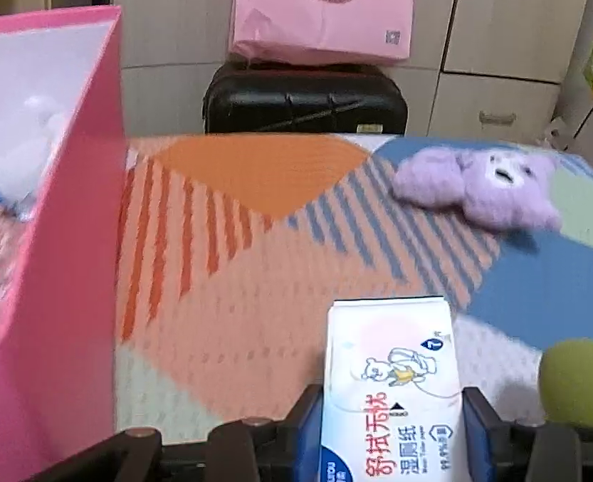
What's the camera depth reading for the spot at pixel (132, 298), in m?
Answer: 0.25
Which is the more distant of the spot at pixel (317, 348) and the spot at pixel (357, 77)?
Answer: spot at pixel (357, 77)
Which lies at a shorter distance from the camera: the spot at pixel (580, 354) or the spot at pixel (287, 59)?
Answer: spot at pixel (580, 354)
